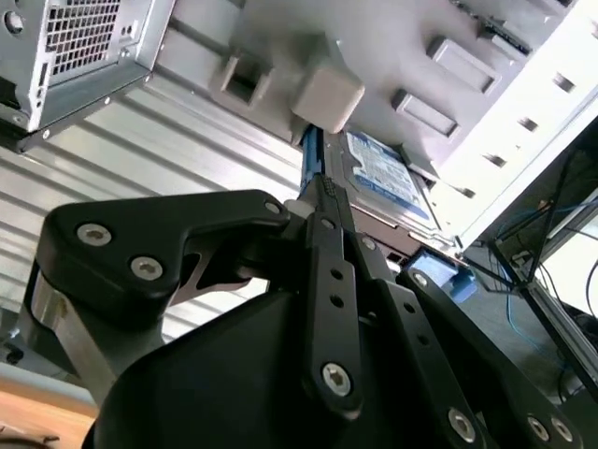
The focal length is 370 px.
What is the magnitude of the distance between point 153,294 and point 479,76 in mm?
307

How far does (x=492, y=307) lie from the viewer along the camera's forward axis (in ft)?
4.961

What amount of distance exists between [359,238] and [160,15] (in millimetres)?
254

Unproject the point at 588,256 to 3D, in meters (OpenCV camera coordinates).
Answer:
(0.977, 0.118, 1.231)

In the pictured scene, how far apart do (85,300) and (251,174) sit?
293 mm

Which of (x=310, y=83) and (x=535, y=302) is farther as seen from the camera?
(x=535, y=302)

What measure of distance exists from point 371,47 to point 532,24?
0.121 meters

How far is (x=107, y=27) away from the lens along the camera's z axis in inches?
9.00

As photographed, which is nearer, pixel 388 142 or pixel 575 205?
pixel 388 142

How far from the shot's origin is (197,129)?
338 mm

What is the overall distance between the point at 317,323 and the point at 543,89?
13.27 inches

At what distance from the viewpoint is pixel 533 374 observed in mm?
1727

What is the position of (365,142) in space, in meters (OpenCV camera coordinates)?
(0.055, -0.064, 0.299)

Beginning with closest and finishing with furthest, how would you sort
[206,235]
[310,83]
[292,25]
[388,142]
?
[206,235], [310,83], [292,25], [388,142]

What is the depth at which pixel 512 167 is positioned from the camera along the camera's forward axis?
0.350 metres

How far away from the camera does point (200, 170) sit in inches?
14.16

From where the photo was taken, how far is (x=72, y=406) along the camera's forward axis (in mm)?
762

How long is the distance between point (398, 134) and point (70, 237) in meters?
0.297

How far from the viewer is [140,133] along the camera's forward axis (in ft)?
1.118

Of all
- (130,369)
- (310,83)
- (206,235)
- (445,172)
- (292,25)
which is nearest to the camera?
(130,369)

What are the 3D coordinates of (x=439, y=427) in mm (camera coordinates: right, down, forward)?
(25, 36, 64)

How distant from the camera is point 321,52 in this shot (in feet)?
0.792

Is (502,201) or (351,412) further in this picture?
(502,201)
